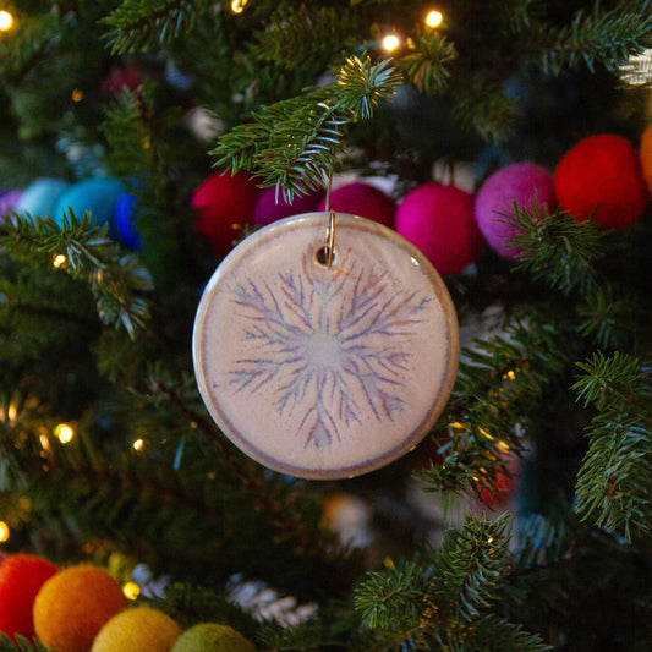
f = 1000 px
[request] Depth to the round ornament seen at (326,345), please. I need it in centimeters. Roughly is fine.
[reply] 27 centimeters
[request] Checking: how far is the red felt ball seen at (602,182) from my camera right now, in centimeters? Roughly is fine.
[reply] 27 centimeters
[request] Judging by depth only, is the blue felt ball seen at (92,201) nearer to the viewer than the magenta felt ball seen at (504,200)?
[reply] No
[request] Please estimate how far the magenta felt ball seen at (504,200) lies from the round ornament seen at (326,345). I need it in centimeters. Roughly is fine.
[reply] 6 centimeters
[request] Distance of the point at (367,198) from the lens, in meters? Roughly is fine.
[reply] 0.30 meters
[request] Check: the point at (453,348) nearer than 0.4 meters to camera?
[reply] Yes
